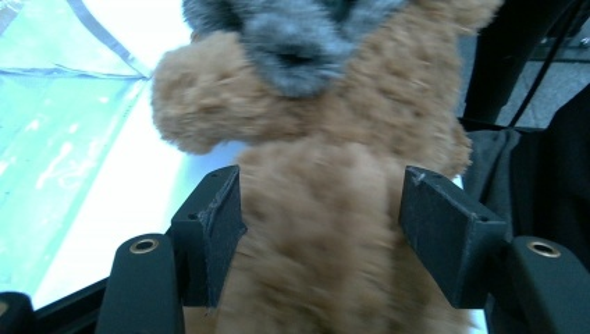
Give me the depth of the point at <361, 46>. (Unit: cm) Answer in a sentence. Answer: Seen from the camera, the point at <361, 46> lies at a depth of 14.3 cm.
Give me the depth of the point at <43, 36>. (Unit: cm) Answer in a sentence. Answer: Seen from the camera, the point at <43, 36> lies at a depth of 34.6 cm.
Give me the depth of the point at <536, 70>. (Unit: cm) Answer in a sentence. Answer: Seen from the camera, the point at <536, 70> lies at a depth of 102.5 cm.
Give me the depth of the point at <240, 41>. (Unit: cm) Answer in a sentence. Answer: Seen from the camera, the point at <240, 41> lies at a depth of 15.1 cm.
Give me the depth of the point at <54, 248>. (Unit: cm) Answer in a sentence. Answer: Seen from the camera, the point at <54, 248> lies at a depth of 23.0 cm.
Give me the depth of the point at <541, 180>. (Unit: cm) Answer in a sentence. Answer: Seen from the camera, the point at <541, 180> lies at a depth of 28.9 cm.
